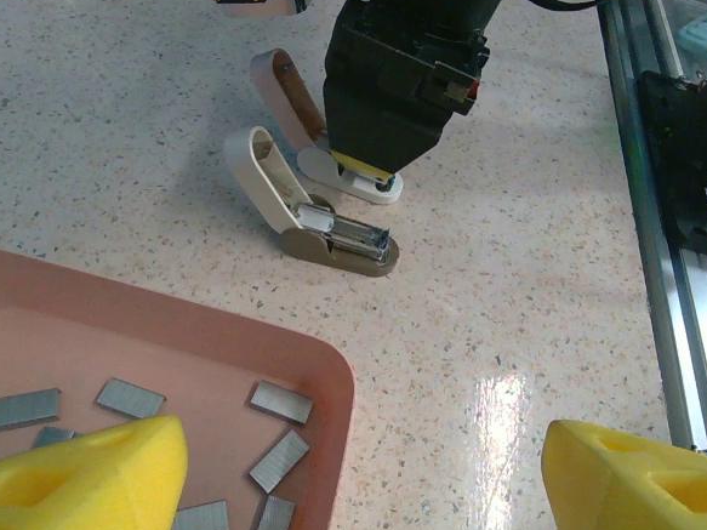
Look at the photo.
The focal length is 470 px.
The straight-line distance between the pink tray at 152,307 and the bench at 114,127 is 15.3cm.
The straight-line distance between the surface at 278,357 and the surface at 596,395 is 17.1cm.
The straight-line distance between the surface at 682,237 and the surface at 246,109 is 30.9cm.
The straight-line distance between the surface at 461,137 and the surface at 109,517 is 32.7cm.
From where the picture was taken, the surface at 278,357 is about 20.9cm away.
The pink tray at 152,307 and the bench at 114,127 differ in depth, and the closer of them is the pink tray.
